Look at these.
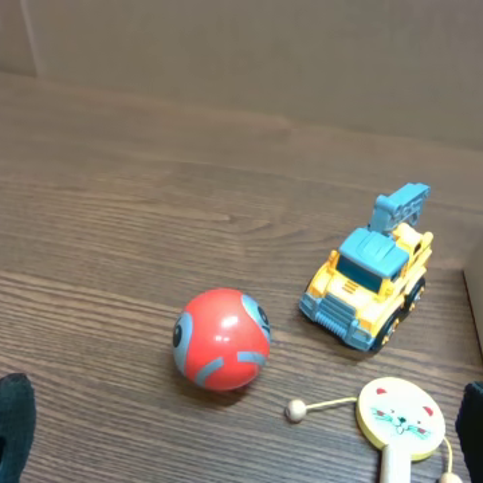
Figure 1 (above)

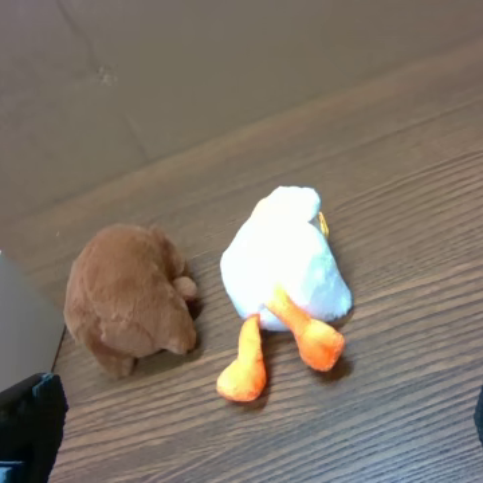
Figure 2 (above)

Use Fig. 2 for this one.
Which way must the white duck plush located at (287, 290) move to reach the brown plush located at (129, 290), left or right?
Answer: left
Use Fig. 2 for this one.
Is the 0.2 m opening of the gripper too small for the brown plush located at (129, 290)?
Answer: no
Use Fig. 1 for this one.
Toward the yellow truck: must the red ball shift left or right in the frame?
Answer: right
